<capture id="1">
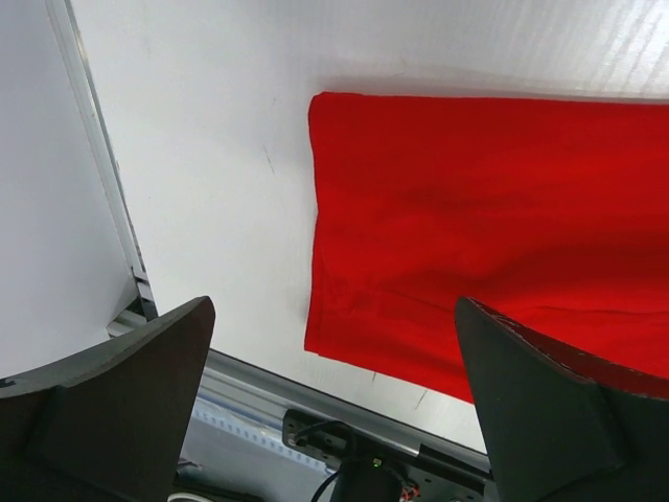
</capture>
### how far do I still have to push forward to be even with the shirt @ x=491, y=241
Close to 55 millimeters.

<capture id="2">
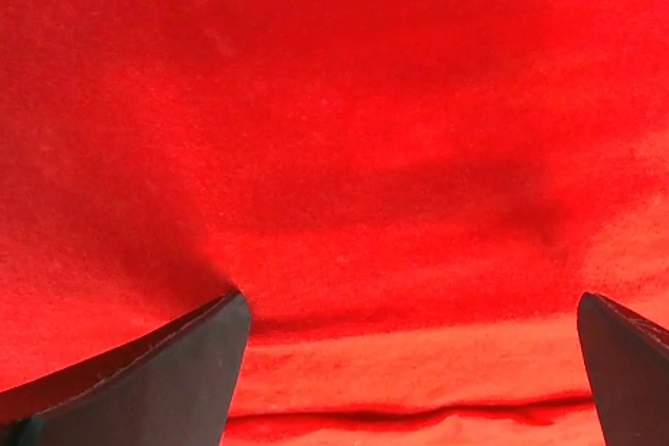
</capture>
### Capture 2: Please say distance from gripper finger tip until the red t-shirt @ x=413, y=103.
60 millimeters away.

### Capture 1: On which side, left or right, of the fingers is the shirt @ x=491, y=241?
For the shirt @ x=491, y=241, it's right.

